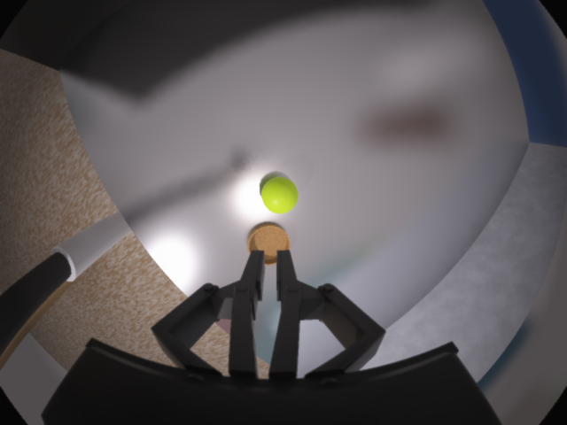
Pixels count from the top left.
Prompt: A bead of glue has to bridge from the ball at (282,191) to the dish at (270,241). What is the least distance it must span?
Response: 2.7 cm.

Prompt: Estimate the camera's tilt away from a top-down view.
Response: 19°.

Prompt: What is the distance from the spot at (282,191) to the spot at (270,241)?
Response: 11.0 cm.

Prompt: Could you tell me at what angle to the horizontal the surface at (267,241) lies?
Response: 0°.

